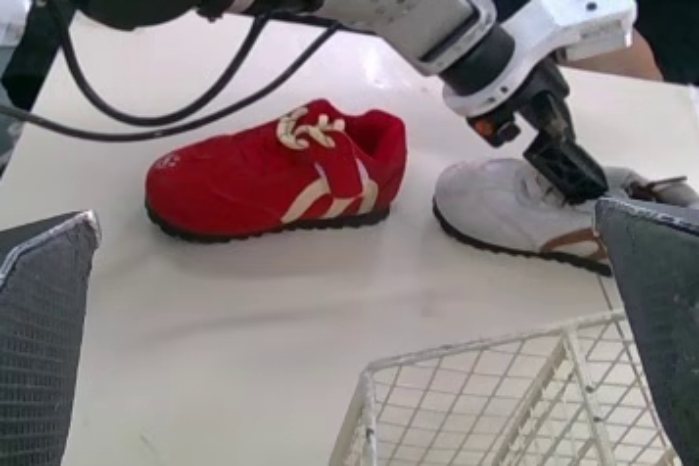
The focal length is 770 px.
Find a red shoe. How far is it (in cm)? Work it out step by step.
Location: (316, 167)
Edge pixels: (146, 184), (403, 156)
Span in the image = sqrt((403 - 146)^2 + (184 - 156)^2) = 259 px
Physical span: about 15.6 cm
Depth = focal length * physical span / span in the image = 770 * 15.6 / 259 = 46.4 cm
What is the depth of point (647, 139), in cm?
63.2
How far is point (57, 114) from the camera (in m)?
0.524
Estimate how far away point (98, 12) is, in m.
0.334
